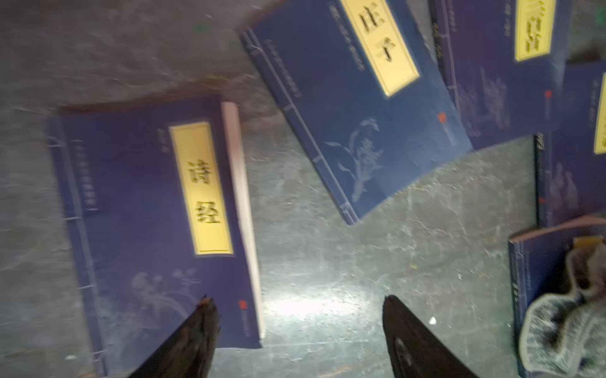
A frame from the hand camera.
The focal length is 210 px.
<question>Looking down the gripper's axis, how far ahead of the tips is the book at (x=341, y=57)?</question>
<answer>15cm.</answer>
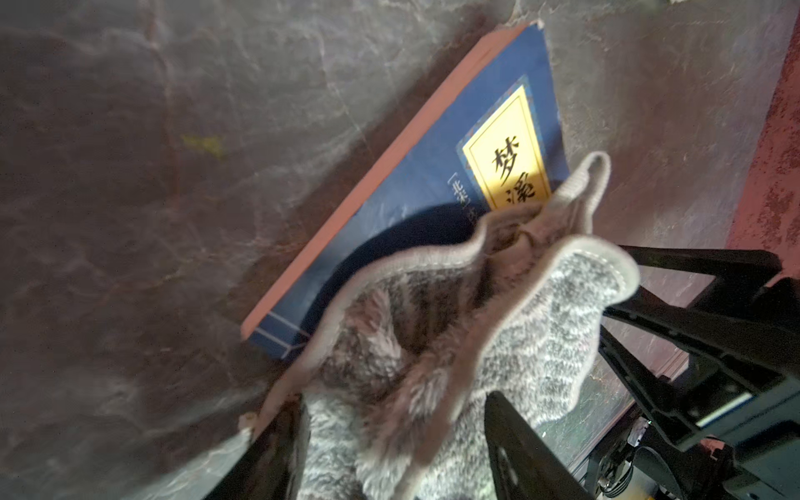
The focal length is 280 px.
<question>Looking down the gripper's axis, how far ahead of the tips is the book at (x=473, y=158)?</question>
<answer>4cm.</answer>
